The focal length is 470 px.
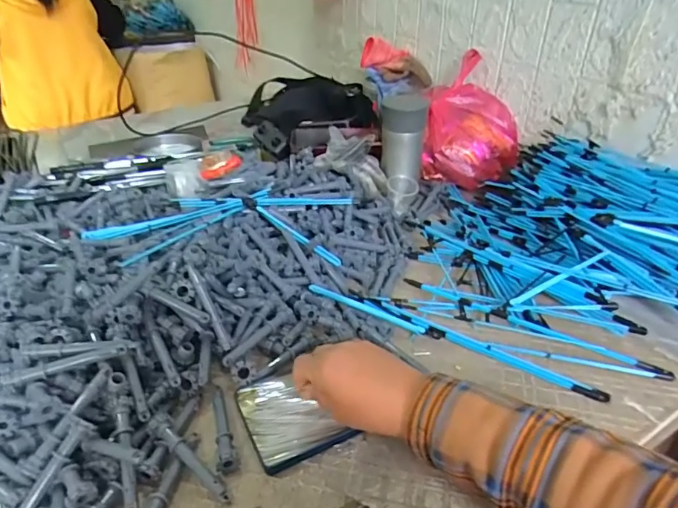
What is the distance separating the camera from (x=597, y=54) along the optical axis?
67.7cm

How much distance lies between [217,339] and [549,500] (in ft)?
1.10

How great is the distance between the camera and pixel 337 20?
1193mm

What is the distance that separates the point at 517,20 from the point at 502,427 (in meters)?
0.70

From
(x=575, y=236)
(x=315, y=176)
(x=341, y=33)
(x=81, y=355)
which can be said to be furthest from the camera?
(x=341, y=33)

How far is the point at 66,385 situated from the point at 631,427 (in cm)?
51.0

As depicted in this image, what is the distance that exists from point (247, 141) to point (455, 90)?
0.42m

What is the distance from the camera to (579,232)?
61.3cm

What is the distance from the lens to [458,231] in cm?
70.9

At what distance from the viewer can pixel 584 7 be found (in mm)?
672

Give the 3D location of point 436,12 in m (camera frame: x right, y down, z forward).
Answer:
(0.187, -0.466, 0.914)

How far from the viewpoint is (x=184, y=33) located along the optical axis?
2.06m

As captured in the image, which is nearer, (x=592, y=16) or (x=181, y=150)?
(x=592, y=16)

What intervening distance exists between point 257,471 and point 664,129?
0.65 m

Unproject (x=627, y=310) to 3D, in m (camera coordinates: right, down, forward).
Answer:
(0.359, 0.071, 0.591)

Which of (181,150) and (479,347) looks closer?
(479,347)

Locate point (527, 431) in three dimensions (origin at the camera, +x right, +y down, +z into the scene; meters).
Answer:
(0.122, 0.115, 0.307)

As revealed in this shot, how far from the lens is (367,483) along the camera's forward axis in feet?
1.29

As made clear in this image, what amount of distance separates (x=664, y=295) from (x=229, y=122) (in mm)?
959

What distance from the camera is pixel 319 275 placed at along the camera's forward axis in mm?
598

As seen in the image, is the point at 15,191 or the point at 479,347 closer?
the point at 479,347

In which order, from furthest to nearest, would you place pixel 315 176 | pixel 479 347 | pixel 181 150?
pixel 181 150, pixel 315 176, pixel 479 347

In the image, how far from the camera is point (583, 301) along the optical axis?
0.55m
